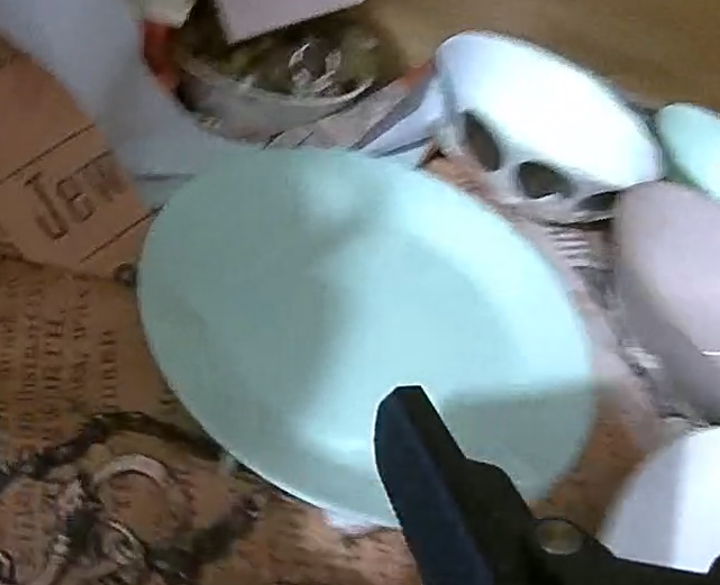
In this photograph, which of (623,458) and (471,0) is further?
(471,0)

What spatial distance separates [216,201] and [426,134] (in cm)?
13.6

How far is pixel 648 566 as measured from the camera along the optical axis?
83 mm

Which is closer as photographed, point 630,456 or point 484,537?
point 484,537

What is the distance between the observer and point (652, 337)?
271 millimetres

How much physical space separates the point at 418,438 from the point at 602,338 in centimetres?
24.3

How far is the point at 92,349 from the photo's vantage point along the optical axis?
22.6 centimetres

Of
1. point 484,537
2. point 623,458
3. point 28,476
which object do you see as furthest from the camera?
point 623,458

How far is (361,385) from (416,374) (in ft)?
0.08

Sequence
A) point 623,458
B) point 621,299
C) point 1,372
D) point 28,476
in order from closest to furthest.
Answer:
point 28,476
point 1,372
point 623,458
point 621,299

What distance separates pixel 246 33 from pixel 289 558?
0.761 ft

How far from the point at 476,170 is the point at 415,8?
118mm

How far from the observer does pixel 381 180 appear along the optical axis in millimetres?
327

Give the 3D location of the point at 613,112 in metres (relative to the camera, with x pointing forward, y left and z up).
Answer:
(0.411, -0.167, 0.108)

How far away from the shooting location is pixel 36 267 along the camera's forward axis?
9.05 inches

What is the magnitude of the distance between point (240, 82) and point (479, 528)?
263 mm

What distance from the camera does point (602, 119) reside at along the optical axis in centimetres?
41.3

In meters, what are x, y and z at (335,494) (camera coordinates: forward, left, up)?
(0.205, 0.006, -0.062)

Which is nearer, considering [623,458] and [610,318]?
[623,458]

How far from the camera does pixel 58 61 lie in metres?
0.22

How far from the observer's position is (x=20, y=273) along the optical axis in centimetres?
22.5

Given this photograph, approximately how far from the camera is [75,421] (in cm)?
20.1

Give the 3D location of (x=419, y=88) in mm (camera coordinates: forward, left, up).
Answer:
(362, -35, 109)
